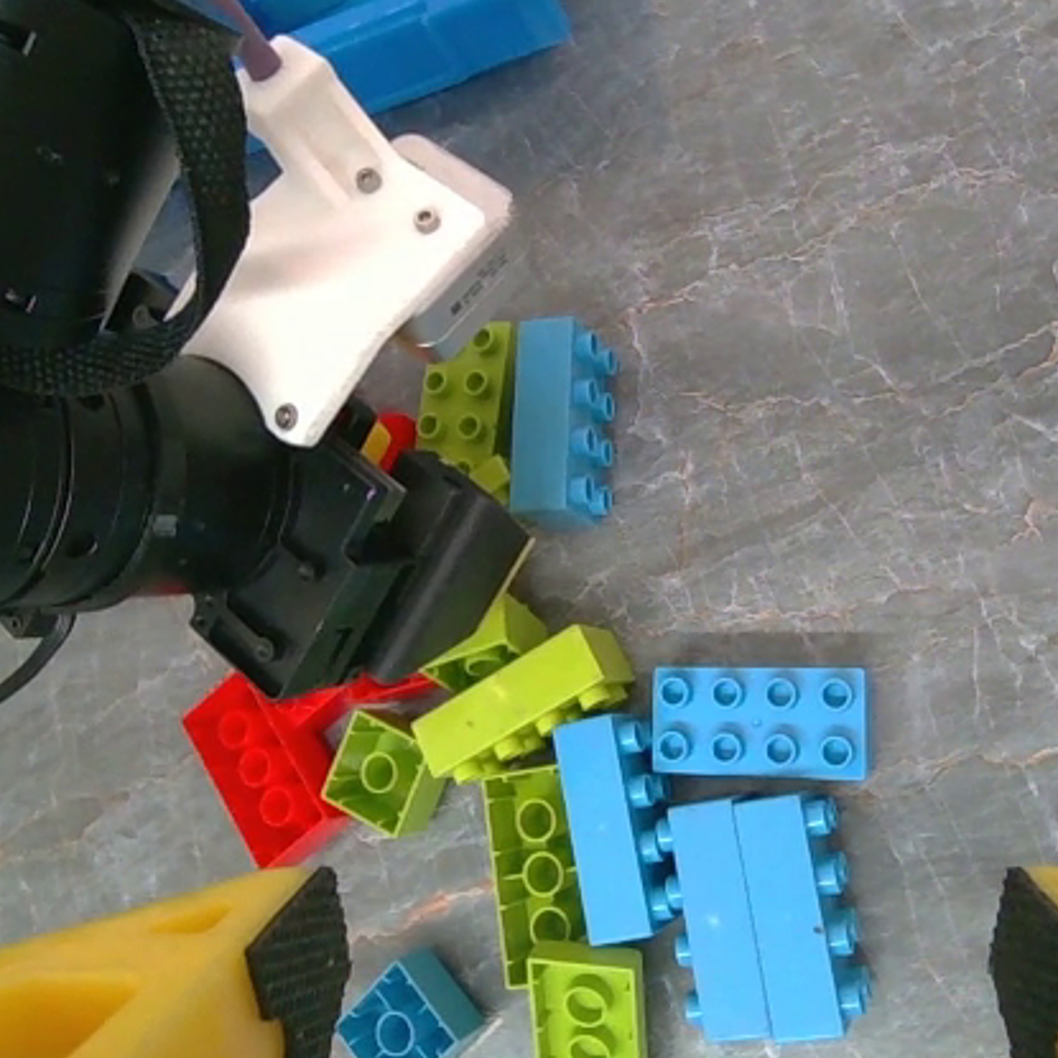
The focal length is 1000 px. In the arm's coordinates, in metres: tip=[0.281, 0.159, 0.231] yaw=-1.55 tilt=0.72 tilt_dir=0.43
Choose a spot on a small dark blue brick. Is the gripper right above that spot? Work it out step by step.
Small dark blue brick: pixel (409, 1021)
Going straight down, the gripper lands at: (904, 791)
Gap right in the picture ≈ -0.149 m
Gap up in the picture ≈ -0.070 m
Picture right, in the arm's axes = (cos(yaw), sin(yaw)) = (cos(-1.55), sin(-1.55)) = (0.021, -1.000)
Picture up, in the arm's axes = (-sin(yaw), cos(yaw)) = (1.000, 0.021)
Move = gap right * picture right + gap up * picture up = -0.149 * (0.021, -1.000) + (-0.070) * (1.000, 0.021) = (-0.073, 0.148) m
New position = tip + move = (0.281, 0.159) + (-0.073, 0.148) = (0.208, 0.307) m
Length of the move = sqrt((-0.073)^2 + 0.148^2) = 0.165 m
Lined up (within 0.02 m)? 0.165 >= 0.02, so no
